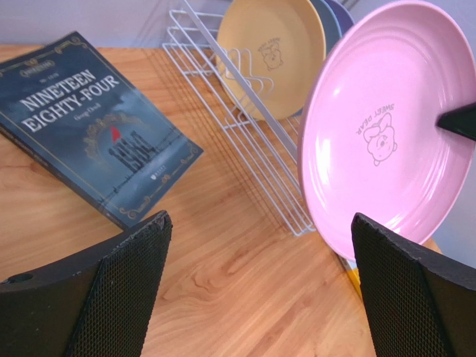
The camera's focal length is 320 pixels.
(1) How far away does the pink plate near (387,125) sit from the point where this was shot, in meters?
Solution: ~0.276 m.
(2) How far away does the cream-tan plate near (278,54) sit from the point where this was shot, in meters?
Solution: ~0.488 m.
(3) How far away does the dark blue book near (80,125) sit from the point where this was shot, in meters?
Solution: ~0.344 m.
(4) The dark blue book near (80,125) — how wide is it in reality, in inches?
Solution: ~8.3 in.
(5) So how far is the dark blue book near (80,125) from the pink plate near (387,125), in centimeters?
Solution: ~30.9 cm.
